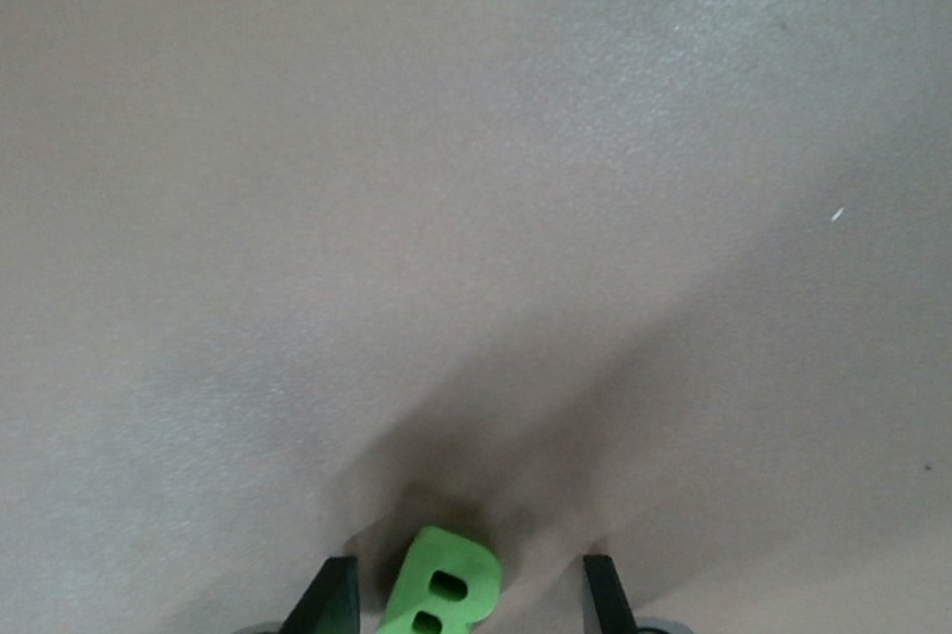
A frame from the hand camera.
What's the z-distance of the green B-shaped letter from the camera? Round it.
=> 15 cm.
